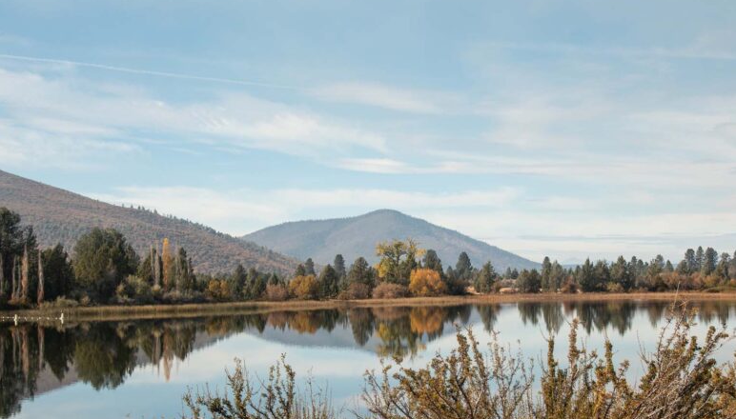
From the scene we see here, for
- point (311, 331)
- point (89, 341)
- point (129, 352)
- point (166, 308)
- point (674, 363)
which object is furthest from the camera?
point (166, 308)

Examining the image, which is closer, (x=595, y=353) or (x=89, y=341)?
(x=595, y=353)

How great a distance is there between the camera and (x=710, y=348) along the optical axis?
5547 mm

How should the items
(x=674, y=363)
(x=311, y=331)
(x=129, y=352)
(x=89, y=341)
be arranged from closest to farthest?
(x=674, y=363), (x=129, y=352), (x=89, y=341), (x=311, y=331)

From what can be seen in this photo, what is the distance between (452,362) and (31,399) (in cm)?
1852

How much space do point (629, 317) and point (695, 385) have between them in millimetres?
47343

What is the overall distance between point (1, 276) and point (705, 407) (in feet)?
244

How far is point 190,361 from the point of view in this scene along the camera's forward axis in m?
28.8

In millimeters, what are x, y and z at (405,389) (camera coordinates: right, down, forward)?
(327, 1563, 6123)

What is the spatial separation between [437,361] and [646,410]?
1734mm

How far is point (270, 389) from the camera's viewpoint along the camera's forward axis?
24.5 feet

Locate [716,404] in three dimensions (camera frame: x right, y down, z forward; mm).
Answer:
(2994, 1675, 6004)

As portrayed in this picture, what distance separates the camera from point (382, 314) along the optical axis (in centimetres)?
6594

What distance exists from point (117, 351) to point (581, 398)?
101ft

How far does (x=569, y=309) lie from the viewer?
6994 centimetres

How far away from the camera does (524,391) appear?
238 inches

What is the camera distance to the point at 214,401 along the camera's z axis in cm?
731

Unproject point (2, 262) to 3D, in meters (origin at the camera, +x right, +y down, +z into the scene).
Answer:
(-35.73, 5.30, 71.63)

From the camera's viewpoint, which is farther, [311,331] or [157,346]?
[311,331]

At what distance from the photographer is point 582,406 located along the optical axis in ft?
18.5

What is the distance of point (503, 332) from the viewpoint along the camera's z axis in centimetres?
3661

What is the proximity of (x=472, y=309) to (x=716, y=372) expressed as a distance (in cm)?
6604

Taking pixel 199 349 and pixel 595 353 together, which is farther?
pixel 199 349
